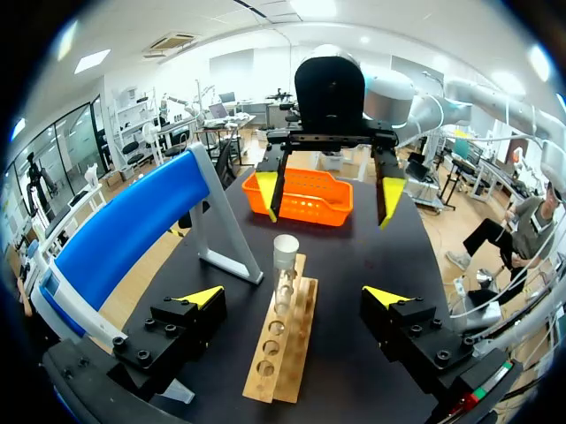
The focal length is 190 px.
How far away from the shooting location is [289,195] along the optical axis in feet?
1.49

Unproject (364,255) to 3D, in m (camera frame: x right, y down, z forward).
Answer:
(0.174, 0.082, 0.419)

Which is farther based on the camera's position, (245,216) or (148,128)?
(148,128)

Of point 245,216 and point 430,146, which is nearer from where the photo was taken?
point 245,216

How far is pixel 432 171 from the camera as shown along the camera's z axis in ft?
6.37

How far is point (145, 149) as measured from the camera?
298.7 cm

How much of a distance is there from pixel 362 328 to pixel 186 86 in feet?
20.73

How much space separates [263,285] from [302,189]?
34.3 centimetres

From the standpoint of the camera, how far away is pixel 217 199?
0.810 feet

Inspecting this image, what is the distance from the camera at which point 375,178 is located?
242.1cm

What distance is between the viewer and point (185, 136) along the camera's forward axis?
1.86m

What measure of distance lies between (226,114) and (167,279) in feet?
7.19

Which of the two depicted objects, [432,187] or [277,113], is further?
[277,113]

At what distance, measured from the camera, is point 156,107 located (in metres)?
2.93

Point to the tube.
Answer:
[285,263]

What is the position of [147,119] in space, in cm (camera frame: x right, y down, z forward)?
(-339.6, -239.4, 293.2)

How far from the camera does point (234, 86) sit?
4349mm

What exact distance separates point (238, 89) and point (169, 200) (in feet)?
19.45
